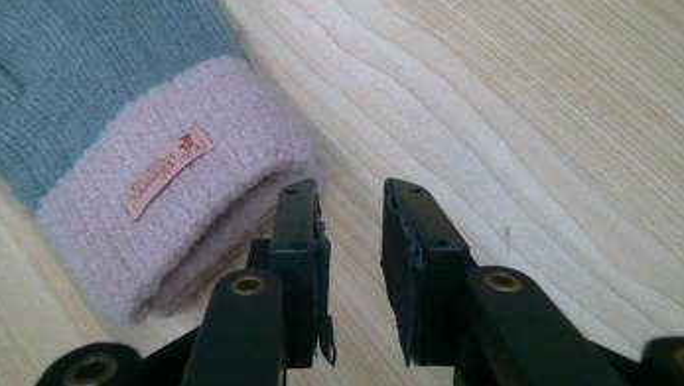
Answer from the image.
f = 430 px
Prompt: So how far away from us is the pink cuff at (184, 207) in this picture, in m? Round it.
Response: 0.12

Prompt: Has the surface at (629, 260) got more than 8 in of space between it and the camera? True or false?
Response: False.

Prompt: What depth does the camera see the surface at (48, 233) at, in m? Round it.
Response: 0.13

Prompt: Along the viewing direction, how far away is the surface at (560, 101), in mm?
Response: 173

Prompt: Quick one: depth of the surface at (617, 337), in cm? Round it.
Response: 15

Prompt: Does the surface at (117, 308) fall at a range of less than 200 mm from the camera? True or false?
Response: True.

